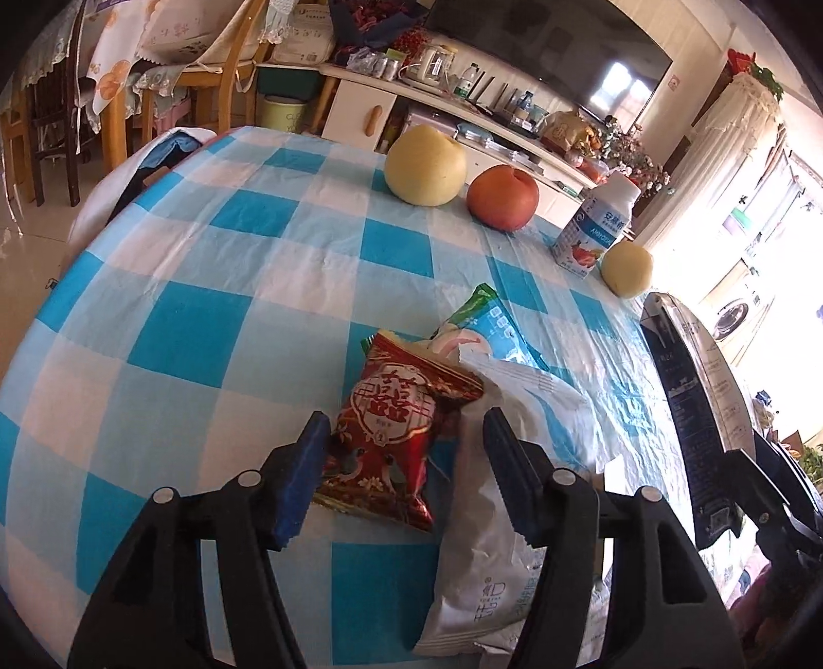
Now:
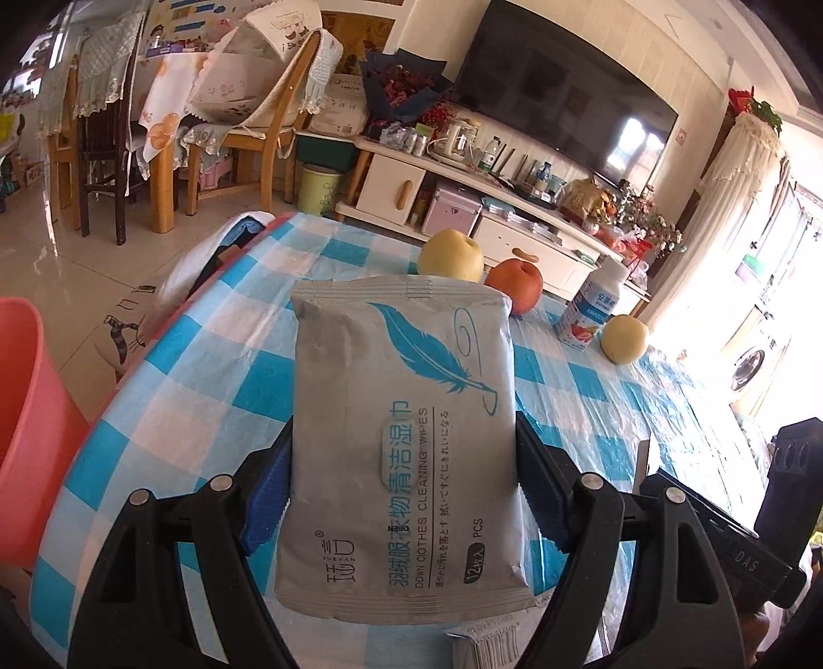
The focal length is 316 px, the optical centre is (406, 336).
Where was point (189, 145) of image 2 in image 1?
[141, 91]
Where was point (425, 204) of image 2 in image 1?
[396, 130]
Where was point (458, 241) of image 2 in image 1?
[438, 137]
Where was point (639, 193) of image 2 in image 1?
[626, 131]
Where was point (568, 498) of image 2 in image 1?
on the gripper
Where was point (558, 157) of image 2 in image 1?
[541, 88]
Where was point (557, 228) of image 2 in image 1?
[538, 157]
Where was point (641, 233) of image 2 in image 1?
[627, 170]
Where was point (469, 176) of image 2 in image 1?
[444, 101]
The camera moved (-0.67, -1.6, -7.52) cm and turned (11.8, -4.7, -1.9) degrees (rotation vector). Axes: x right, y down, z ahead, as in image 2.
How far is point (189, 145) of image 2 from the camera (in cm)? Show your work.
In image 1: (141, 91)
Lens distortion: too large to triangulate
Depth: about 91.8 cm
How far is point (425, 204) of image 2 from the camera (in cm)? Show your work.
In image 1: (396, 130)
Lens distortion: too large to triangulate
Depth: about 137.2 cm
